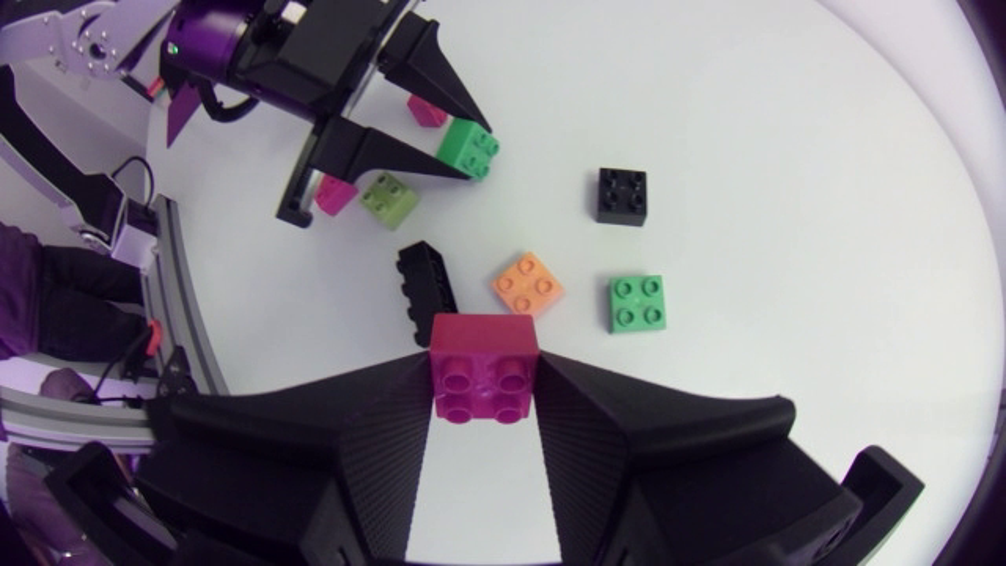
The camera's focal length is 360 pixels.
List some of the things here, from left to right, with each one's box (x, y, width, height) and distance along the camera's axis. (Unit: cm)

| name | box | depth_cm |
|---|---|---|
| black toy brick | [396, 241, 61, 106] | 20.9 |
| orange toy brick | [492, 253, 72, 63] | 20.6 |
| black toy brick | [597, 168, 51, 58] | 20.9 |

